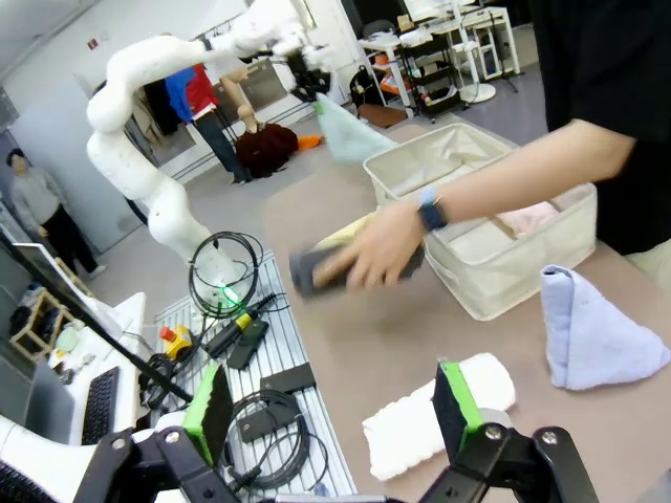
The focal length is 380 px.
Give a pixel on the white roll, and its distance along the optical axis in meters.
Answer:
(406, 432), 0.454 meters

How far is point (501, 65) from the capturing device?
10.502 ft

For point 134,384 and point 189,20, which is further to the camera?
point 189,20

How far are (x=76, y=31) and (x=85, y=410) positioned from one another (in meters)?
4.131

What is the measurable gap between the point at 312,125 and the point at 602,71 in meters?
4.011

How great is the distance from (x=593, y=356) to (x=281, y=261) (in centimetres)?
73.2

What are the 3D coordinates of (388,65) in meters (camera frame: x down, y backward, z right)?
(-1.693, -2.988, 0.455)

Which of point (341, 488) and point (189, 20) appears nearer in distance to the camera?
point (341, 488)

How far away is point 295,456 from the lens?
69.9 centimetres

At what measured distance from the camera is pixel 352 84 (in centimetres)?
362.7

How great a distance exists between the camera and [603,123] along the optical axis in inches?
15.19

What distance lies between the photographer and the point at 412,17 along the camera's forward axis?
2904mm

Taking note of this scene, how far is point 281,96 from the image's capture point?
4194 mm

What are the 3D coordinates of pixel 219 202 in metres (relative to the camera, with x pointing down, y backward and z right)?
(-0.561, -3.579, -1.142)

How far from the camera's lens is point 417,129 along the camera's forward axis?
1.178m

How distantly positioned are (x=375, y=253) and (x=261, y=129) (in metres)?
3.345

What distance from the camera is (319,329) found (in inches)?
28.99

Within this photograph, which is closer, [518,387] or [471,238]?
[518,387]
